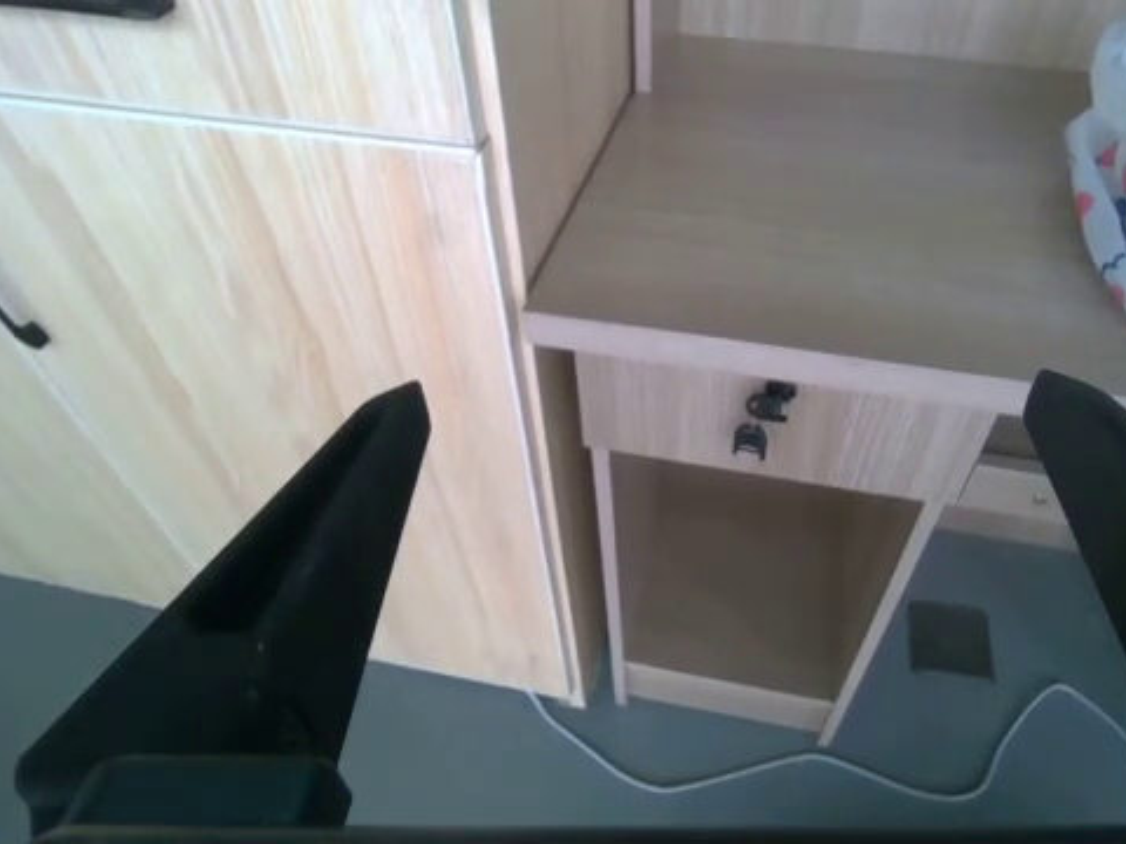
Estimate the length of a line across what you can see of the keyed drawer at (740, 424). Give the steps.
Real size ~ 27.7 cm
Endpoints: (583, 402), (973, 458)
Size in pixels = sqrt((973 - 583)**2 + (458 - 402)**2) = 394 px
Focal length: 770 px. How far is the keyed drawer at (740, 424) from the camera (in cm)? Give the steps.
Distance from the camera = focal length * real size / size in pixels = 770 * 27.7 / 394 = 54.1 cm
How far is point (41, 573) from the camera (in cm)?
95.9
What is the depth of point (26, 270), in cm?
54.8
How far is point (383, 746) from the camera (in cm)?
92.7
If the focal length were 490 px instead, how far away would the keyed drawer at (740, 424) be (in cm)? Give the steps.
Distance from the camera = focal length * real size / size in pixels = 490 * 27.7 / 394 = 34.4 cm
